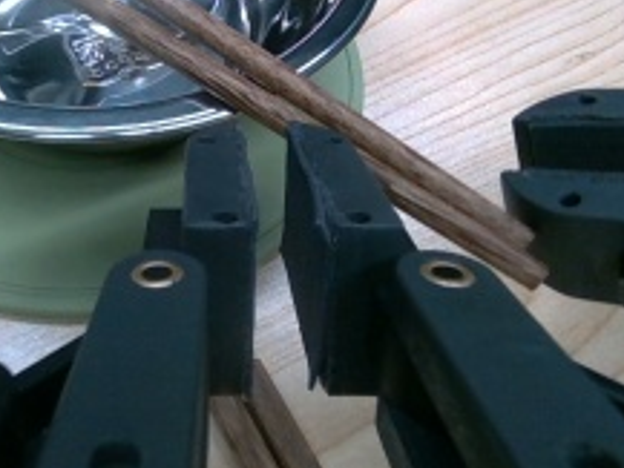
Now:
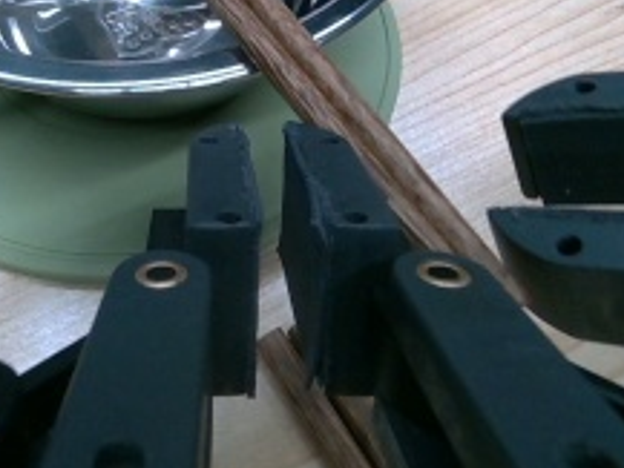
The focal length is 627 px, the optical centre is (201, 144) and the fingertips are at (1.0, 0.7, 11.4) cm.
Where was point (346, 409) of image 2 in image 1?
[286, 452]
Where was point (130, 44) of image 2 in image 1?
[96, 73]
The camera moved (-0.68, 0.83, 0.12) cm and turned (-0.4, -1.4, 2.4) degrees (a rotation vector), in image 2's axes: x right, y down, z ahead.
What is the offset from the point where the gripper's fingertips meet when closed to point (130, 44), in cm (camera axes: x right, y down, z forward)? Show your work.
Same point in image 1: (96, 73)
Lens distortion: small
Without the rotation = (96, 73) rotated by (0.4, 1.4, -2.4) degrees = (109, 73)
Parallax in y = 73 - 44 = 29 px
Pixels from centre = 73 - 144 = -71 px
Depth = (focal length * move down - pixels from centre * move ahead) / parallax = (627 * 0.83 - (-71) * 0.12) / 29 = (520.41 - (-8.52)) / 29 = 528.93 / 29 = 18.2 cm
Right of the camera = (x - centre x) * depth / focal length = (130 - 201) * 18.2 / 627 = -2.1 cm
Down from the camera = (y - centre y) * depth / focal length = (44 - 144) * 18.2 / 627 = -2.9 cm
From the fingertips = (right, down, depth) - fingertips = (-2.1, -2.9, 18.2) - (1.0, 0.7, 11.4) = (-3.1, -3.6, 6.8) cm
Is that point where the fingertips would close? no
